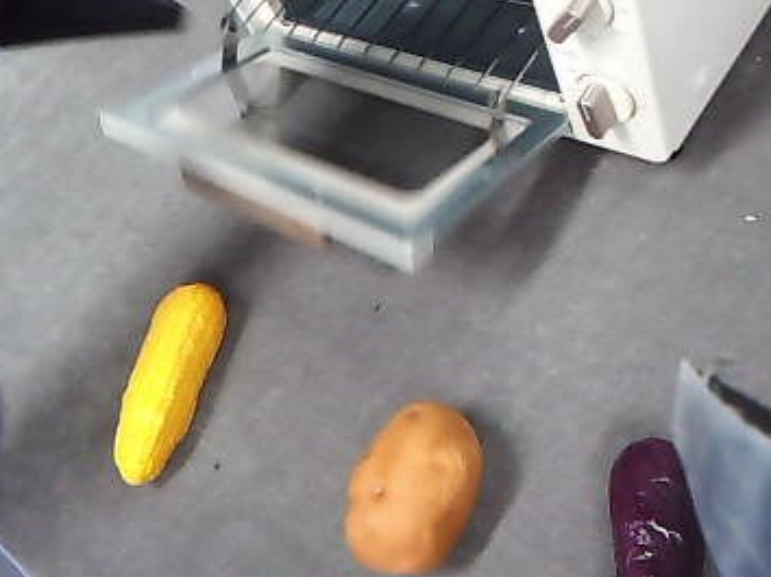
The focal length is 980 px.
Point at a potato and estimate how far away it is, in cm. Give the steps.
Location: (414, 482)
Endpoints: (373, 569), (453, 409)
Size in pixels = √((453 − 373)² + (569 − 409)²) = 179 px
True size ≈ 9.0 cm
Depth = focal length × true size / size in pixels = 980 × 9.0 / 179 = 49.3 cm
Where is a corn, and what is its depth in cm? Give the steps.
Location: (184, 340)
Endpoints: (129, 484), (204, 284)
Size in pixels = √((204 − 129)² + (484 − 284)²) = 214 px
True size ≈ 13.3 cm
Depth = focal length × true size / size in pixels = 980 × 13.3 / 214 = 60.9 cm
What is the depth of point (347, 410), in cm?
59.6
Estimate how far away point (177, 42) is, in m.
0.88
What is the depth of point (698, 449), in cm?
12.2
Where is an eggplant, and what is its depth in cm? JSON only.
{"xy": [656, 534], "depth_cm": 45.4}
